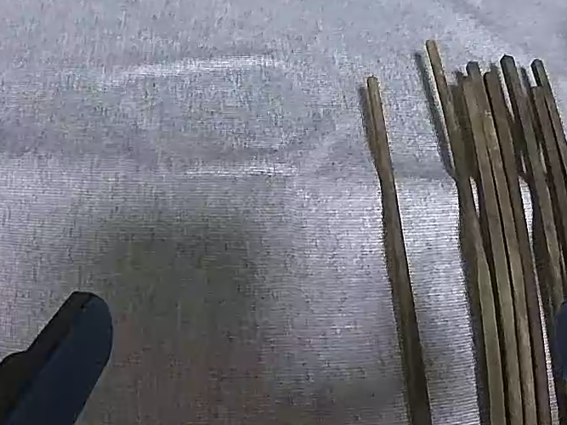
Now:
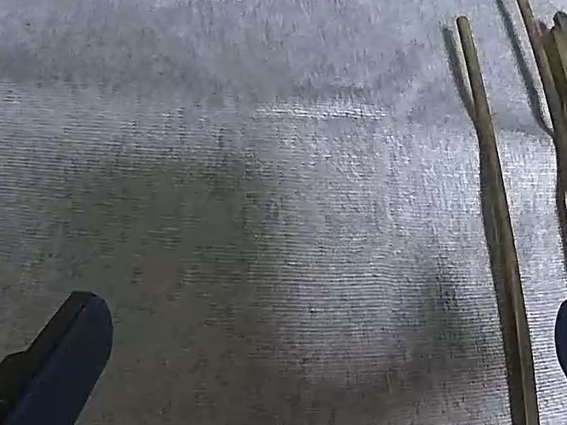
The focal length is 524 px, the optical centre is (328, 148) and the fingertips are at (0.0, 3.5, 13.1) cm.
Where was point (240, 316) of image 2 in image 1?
[170, 344]
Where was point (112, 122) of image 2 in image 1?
[70, 187]
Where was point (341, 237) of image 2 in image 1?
[254, 277]
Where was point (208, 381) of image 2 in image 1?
[146, 399]
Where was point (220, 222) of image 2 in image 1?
[155, 267]
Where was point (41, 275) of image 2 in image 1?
[15, 313]
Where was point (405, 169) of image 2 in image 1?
[312, 218]
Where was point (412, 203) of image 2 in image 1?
[318, 247]
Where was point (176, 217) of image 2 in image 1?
[120, 264]
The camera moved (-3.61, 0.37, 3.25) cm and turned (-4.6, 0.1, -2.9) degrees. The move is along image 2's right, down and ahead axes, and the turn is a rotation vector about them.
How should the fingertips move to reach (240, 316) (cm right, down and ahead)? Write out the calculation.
In image 1: (170, 344)
Lens distortion: too large to triangulate
Depth ≈ 15.4 cm
Right of the camera ≈ -2.7 cm
Down from the camera ≈ 5.2 cm
From the fingertips = (right, down, depth) − fingertips = (-2.7, 5.2, 15.4) − (0.0, 3.5, 13.1) = (-2.7, 1.7, 2.3) cm
Is that point where the fingertips would close? no
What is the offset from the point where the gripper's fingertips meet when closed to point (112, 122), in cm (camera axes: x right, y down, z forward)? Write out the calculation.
In image 1: (70, 187)
Lens distortion: too large to triangulate
Depth ≈ 18.1 cm
Right of the camera ≈ -8.0 cm
Down from the camera ≈ -0.9 cm
From the fingertips = (right, down, depth) − fingertips = (-8.0, -0.9, 18.1) − (0.0, 3.5, 13.1) = (-8.0, -4.4, 5.0) cm
Is that point where the fingertips would close? no
